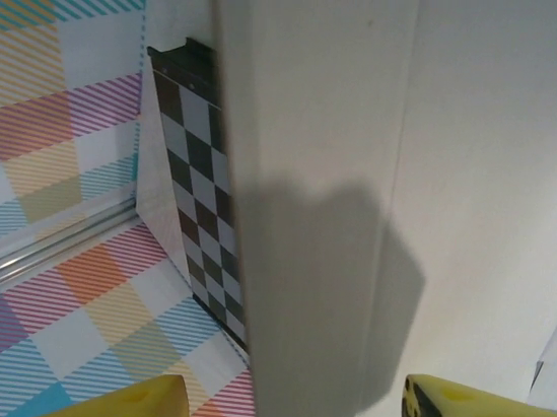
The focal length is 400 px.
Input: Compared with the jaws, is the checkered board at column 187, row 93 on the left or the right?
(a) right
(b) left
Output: (b)
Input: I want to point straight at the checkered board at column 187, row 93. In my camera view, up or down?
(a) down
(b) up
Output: (b)
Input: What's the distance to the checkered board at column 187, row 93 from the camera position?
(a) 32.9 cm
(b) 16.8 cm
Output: (a)
